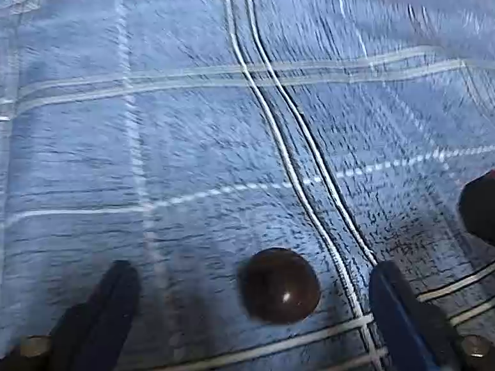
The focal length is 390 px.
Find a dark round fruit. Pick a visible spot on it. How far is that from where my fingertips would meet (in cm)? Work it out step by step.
Where the fingertips would meet: pixel (253, 264), depth: about 13.1 cm
Dark round fruit: pixel (279, 286), depth: about 12.8 cm
Forward = object depth - fingertip depth = 12.8 - 13.1 = -0.3 cm
Right of the fingertips: about 0.9 cm
Down from the fingertips: about 0.7 cm
Straight-line distance = sqrt(forward^2 + right^2 + down^2) = sqrt((-0.3)^2 + 0.9^2 + 0.7^2) = 1.2 cm
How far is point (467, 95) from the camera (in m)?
0.247
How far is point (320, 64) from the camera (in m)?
0.244
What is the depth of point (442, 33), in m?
0.295
